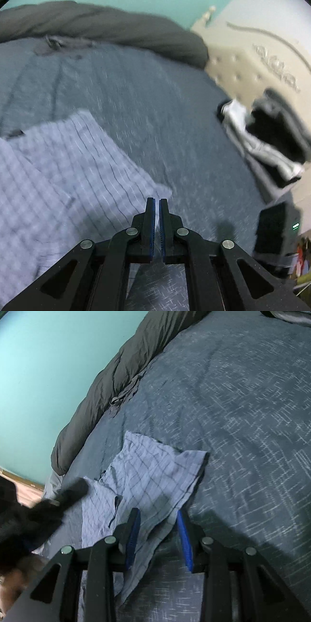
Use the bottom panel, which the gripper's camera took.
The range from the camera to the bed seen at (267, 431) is 10.5 cm.
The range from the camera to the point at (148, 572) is 14.4 cm.
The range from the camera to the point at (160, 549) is 14.7 cm.
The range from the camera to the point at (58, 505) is 11.7 cm.
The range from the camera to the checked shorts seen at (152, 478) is 19.6 cm.
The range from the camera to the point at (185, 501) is 15.2 cm.
